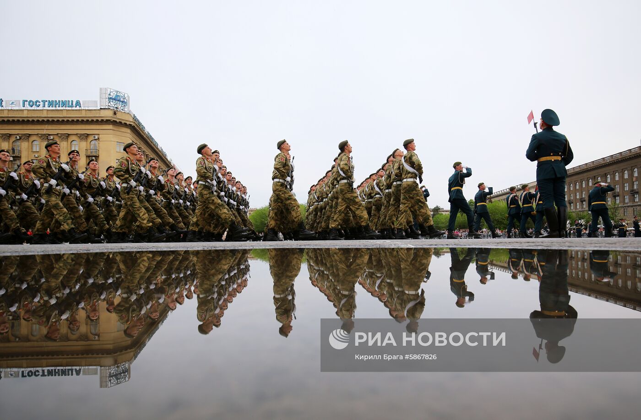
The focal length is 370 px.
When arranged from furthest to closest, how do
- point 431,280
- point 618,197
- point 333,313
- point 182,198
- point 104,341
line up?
1. point 618,197
2. point 182,198
3. point 431,280
4. point 333,313
5. point 104,341

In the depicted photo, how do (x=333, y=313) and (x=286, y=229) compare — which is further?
(x=286, y=229)

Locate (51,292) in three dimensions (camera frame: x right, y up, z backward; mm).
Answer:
(-1448, -443, -2014)

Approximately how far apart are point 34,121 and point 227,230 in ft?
159

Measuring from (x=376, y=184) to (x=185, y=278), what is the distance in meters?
11.8

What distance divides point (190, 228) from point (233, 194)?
142 inches

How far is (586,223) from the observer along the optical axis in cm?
5803

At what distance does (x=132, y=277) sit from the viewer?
257cm

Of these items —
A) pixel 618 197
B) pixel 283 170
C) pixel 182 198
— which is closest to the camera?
pixel 283 170

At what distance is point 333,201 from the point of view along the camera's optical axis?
10203 millimetres

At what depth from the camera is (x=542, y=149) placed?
7.23m

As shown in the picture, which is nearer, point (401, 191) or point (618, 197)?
point (401, 191)

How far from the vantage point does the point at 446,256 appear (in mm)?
3900

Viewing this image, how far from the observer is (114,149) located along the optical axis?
44.2 m

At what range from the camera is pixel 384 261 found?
10.5ft

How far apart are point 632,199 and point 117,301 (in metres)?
82.3

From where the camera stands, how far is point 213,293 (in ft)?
6.51

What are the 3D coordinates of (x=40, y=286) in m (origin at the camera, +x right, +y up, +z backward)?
(-1.66, -0.45, -2.22)

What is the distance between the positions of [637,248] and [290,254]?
14.0ft

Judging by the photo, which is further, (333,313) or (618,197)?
(618,197)

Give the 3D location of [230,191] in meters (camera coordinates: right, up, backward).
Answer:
(-2.88, 0.59, -11.89)

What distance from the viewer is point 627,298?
5.38 ft

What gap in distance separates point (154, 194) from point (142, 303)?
30.6ft
